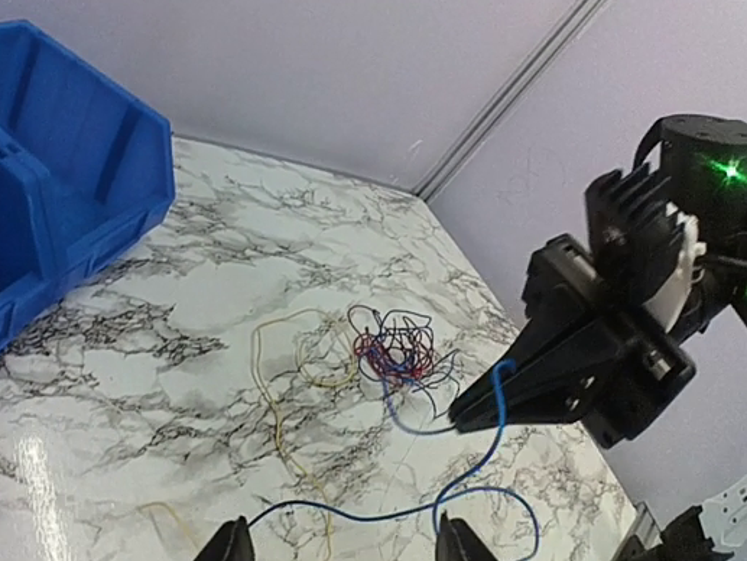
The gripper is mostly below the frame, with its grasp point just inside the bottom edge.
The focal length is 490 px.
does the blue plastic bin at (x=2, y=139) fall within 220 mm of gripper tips nope
